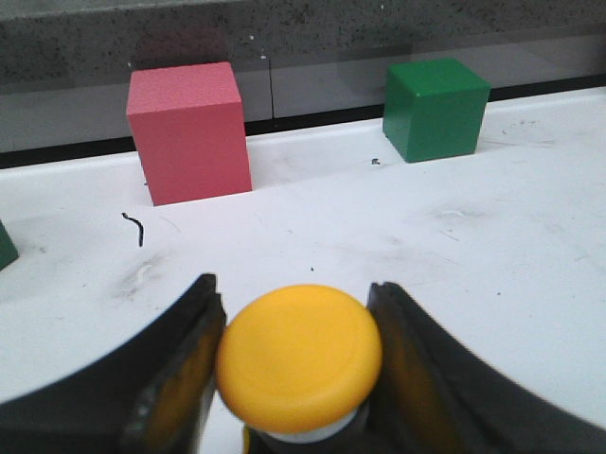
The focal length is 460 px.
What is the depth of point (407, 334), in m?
0.09
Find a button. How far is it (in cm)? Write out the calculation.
Location: (298, 357)
Edges: (218, 359), (381, 359)
Size in the image = 381 - 218 = 163 px
Actual size ~ 3.5 cm
Depth = focal length * actual size / size in the image = 460 * 3.5 / 163 = 9.9 cm
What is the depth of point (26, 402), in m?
0.06
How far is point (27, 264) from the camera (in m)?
0.24
